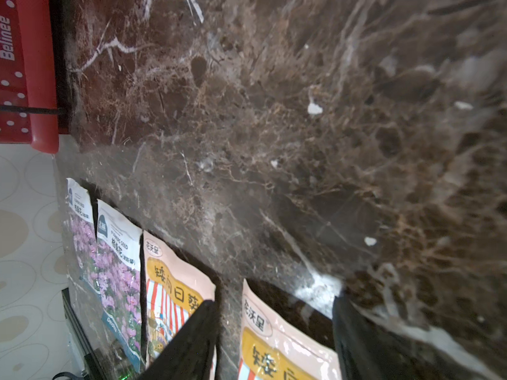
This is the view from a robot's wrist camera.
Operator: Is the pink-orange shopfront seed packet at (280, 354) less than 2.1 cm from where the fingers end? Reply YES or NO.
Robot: NO
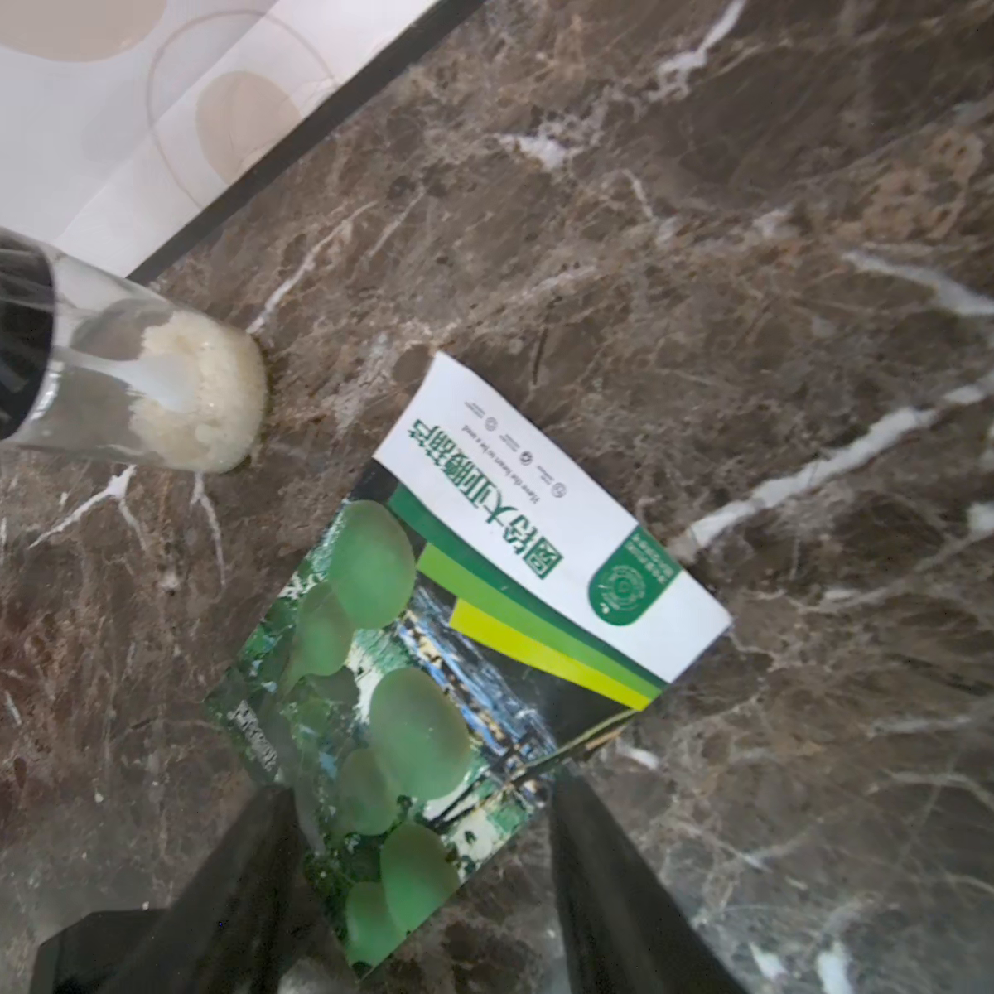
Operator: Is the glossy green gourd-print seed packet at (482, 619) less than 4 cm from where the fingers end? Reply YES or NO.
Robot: NO
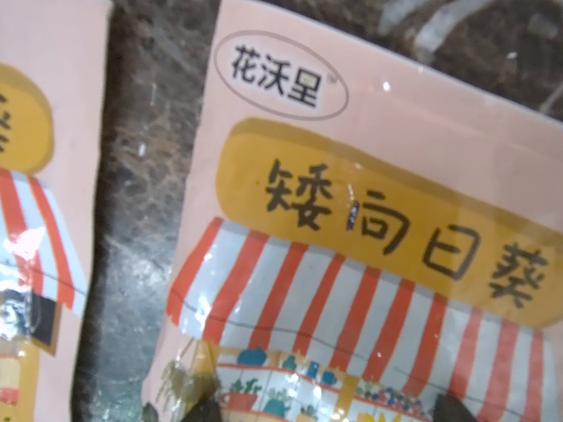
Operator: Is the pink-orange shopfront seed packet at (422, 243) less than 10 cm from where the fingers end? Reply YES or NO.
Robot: YES
